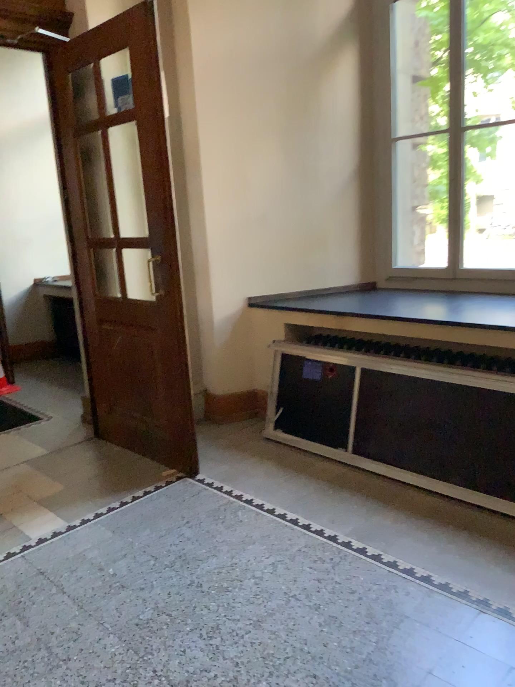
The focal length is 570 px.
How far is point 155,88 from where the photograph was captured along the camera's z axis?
3.08 metres

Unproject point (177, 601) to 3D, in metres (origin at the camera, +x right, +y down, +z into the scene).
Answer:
(-0.32, 1.08, 2.32)

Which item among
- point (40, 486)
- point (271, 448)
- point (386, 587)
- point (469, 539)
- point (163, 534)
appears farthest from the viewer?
point (271, 448)

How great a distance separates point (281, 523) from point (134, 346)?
4.96 ft

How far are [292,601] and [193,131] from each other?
304 centimetres

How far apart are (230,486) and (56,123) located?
2699mm

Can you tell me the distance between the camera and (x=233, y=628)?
7.07ft

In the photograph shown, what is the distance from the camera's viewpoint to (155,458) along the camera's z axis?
3.69 m

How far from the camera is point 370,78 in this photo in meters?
4.27

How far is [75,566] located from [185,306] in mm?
2143

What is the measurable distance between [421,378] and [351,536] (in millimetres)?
990

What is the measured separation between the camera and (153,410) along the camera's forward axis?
145 inches

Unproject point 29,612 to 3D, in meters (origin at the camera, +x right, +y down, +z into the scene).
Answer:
(-0.92, 1.12, 2.32)

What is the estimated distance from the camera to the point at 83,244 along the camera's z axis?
393 cm

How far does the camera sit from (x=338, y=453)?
3.55 metres

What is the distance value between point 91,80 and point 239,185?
118 cm

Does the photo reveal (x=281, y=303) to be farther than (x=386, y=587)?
Yes

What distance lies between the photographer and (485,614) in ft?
7.07

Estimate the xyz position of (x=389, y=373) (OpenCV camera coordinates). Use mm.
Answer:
(779, 218, 3365)

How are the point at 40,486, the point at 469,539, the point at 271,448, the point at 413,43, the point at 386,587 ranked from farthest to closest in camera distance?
the point at 413,43
the point at 271,448
the point at 40,486
the point at 469,539
the point at 386,587

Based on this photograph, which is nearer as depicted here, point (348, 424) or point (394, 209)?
point (348, 424)

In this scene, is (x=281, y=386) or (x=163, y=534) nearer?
(x=163, y=534)

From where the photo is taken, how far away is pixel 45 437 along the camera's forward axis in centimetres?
418
